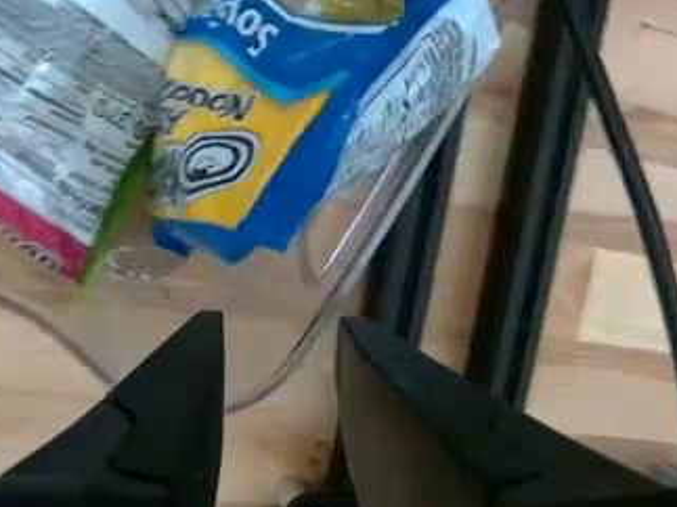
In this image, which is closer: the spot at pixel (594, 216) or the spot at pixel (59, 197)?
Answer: the spot at pixel (59, 197)
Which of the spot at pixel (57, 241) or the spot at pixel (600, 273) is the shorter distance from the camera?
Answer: the spot at pixel (57, 241)
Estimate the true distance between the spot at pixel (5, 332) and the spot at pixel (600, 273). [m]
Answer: ~0.262 m
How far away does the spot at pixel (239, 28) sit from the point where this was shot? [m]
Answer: ~0.165 m
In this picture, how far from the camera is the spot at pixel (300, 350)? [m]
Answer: ~0.286 m
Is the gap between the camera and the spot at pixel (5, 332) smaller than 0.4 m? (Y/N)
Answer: Y
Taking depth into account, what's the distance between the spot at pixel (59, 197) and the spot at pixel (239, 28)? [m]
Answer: ~0.064 m
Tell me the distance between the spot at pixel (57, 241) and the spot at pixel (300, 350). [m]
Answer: ~0.132 m
